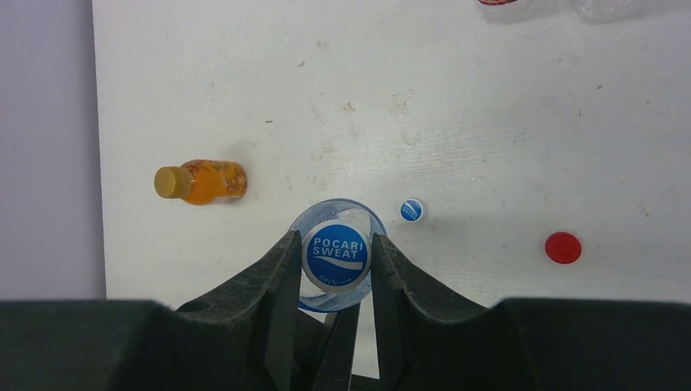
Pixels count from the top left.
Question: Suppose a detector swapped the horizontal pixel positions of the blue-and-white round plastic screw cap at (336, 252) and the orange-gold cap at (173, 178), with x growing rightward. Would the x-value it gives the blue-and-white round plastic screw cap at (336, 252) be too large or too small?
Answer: Too small

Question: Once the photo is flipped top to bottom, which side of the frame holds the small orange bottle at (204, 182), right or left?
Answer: Left

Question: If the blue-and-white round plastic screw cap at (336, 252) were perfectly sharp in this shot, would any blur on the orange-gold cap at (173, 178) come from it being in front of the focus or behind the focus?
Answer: Behind the focus

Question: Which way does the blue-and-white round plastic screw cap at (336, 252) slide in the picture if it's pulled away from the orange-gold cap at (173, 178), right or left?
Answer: Right

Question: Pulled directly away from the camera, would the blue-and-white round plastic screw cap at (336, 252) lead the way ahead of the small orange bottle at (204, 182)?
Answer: No

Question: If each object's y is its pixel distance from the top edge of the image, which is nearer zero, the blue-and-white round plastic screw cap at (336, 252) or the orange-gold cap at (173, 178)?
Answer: The orange-gold cap

